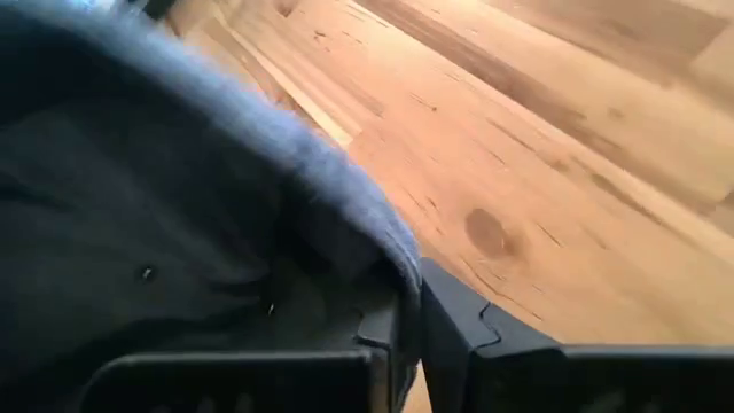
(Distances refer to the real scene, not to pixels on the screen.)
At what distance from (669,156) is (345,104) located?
0.188 metres

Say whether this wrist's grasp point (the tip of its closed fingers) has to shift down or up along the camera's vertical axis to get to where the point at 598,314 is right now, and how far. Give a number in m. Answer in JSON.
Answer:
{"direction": "down", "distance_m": 0.028}

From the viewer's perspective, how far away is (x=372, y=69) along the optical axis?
0.869 ft

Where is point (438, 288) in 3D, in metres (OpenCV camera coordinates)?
(0.015, 0.018, 0.082)

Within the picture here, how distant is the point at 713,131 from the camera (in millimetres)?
164

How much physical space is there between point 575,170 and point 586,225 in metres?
0.029

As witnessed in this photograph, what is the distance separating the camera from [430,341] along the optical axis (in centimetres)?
8.2

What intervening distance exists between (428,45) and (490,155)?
97 mm

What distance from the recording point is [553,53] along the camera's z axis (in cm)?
21.0

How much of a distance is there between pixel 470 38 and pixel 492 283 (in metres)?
0.156

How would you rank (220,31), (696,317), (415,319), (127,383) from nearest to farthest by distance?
(127,383) < (415,319) < (696,317) < (220,31)

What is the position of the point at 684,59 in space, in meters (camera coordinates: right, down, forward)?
(0.152, -0.073, 0.180)

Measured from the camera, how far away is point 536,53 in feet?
0.704

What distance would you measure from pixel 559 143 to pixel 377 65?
0.135 meters

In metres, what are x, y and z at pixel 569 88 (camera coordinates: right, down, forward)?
(0.106, -0.064, 0.199)

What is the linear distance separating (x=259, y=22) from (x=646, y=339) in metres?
0.369

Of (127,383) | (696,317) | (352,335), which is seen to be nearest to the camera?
(127,383)

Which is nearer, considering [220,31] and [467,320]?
[467,320]

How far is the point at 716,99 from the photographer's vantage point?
0.552 ft

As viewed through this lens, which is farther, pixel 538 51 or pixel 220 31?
pixel 220 31

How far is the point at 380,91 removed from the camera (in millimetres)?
255

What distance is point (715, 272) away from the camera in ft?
0.485

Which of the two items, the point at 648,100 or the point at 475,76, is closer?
the point at 648,100

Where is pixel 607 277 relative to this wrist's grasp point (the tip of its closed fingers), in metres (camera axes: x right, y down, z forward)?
(0.093, 0.012, 0.054)

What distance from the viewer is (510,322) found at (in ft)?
0.215

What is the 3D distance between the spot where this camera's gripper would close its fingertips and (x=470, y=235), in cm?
9.5

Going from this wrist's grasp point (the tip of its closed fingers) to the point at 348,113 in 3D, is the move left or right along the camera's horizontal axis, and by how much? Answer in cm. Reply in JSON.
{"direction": "left", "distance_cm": 2.7}
